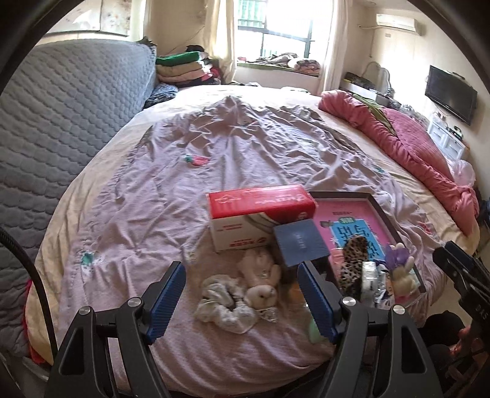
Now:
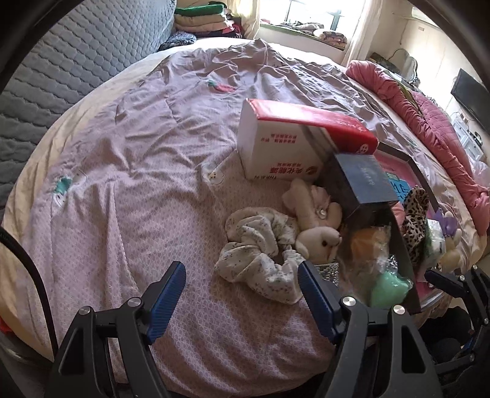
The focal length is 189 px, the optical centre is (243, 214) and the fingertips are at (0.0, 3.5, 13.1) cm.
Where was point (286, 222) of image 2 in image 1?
[237, 284]
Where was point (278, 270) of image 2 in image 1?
[229, 315]
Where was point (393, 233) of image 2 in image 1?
[328, 279]
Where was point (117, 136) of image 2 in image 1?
[121, 221]
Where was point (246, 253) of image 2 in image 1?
[210, 305]
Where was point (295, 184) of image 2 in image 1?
[246, 254]
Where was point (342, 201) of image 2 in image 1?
[280, 263]
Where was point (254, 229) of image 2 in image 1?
[214, 292]
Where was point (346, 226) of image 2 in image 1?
[286, 279]
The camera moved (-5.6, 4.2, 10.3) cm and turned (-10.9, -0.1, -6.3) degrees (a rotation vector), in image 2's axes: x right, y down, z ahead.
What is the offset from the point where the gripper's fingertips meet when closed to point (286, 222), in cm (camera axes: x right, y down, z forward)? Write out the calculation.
In image 1: (237, 284)
Lens distortion: small
With the camera's turn undone = (237, 284) rotated by (10.9, 0.1, 6.3) degrees = (232, 244)
Shift in x = 232 - 286 = -54 px
Pixels from centre = 232 - 243 = -11 px
Depth = (focal length * move right - pixels from centre * move ahead) / shift = (189 * (-5.6) - (-11) * 10.3) / (-54) = (-1058.4 - (-113.3)) / (-54) = -945.1 / (-54) = 17.5 cm
Right of the camera = (x - centre x) * depth / focal length = (286 - 243) * 17.5 / 189 = 4.0 cm
Down from the camera = (y - centre y) * depth / focal length = (222 - 214) * 17.5 / 189 = 0.7 cm
Offset = (right, down, depth) - fingertips = (4.0, 0.7, 17.5) - (0.0, 3.5, 13.1) = (4.0, -2.8, 4.4) cm
Between the fingers? no
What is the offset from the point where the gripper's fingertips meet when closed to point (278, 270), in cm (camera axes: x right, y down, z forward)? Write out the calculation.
In image 1: (229, 315)
Lens distortion: too large to triangulate
Estimated depth ~ 13.7 cm
Right of the camera ~ 2.7 cm
Down from the camera ~ 4.3 cm
Offset = (right, down, depth) - fingertips = (2.7, 4.3, 13.7) - (0.0, 3.5, 13.1) = (2.7, 0.8, 0.6) cm
Between the fingers? maybe
